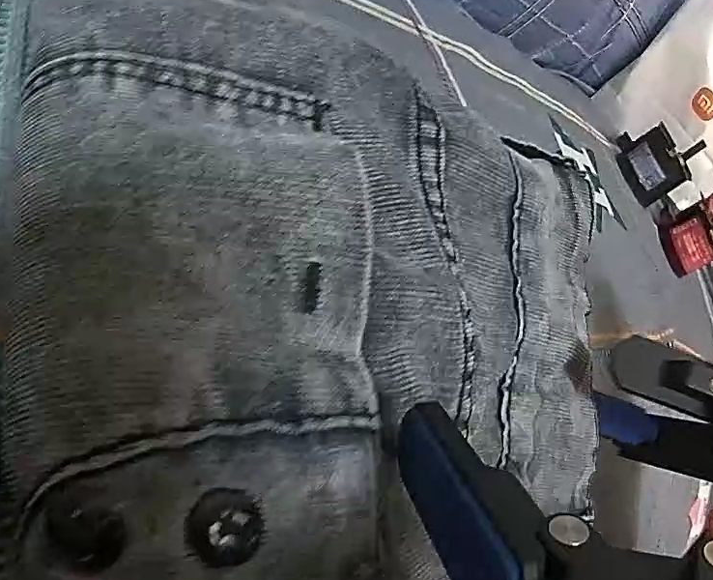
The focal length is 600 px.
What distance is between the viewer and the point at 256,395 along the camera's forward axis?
111mm

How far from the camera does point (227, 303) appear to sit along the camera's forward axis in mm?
114

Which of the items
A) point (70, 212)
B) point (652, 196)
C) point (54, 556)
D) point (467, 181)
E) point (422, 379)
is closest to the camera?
point (54, 556)

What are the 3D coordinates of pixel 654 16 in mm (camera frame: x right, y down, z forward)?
(373, -300, 585)

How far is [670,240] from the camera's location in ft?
1.753

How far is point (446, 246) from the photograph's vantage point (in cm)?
16.7

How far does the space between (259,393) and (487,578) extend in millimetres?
55

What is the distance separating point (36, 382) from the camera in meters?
0.095

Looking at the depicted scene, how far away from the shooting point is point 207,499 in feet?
0.328

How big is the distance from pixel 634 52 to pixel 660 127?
17.5 cm

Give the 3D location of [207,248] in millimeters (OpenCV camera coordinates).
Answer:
(-30, -8, 116)

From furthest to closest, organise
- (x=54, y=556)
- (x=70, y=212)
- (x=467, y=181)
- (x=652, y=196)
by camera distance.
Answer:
(x=652, y=196) → (x=467, y=181) → (x=70, y=212) → (x=54, y=556)

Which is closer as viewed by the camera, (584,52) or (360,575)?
(360,575)

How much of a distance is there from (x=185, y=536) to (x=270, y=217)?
68mm

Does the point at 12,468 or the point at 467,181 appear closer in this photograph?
the point at 12,468

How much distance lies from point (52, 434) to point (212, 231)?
5.1cm

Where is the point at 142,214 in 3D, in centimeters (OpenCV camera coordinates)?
(-4.2, -1.5, 11.1)

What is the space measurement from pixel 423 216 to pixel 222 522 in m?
0.098

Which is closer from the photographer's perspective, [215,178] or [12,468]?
[12,468]

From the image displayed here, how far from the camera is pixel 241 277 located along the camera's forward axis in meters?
0.118

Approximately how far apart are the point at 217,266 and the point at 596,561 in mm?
88

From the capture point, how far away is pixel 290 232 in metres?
0.128

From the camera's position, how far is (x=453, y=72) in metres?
0.379
